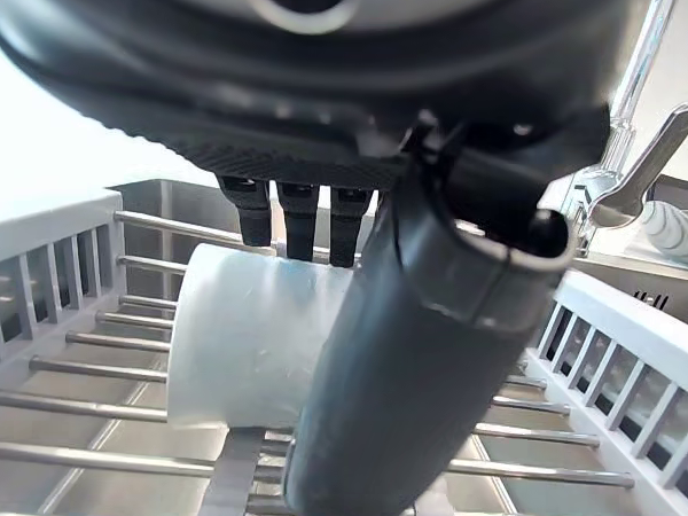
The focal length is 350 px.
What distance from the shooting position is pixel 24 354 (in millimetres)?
175

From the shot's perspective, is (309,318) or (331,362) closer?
(331,362)

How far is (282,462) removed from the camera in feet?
0.344

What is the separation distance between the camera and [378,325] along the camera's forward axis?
0.186ft

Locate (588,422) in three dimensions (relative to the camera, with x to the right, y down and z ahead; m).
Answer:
(0.145, 0.098, 0.198)

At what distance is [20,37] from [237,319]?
2.93 inches

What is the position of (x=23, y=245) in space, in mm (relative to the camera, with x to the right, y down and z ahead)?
(-153, -6, 174)

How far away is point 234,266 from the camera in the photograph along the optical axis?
108mm

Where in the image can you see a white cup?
[247, 348]

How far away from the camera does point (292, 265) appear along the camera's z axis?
11.2cm

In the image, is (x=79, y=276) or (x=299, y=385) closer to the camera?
(x=299, y=385)

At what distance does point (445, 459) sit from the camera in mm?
71

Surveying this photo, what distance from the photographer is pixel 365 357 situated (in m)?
0.060

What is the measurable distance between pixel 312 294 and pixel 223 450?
55mm

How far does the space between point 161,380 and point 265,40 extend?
0.176m

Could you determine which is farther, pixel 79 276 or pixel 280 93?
pixel 79 276

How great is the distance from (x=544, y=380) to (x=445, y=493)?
6.23 inches

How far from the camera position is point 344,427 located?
0.223 ft
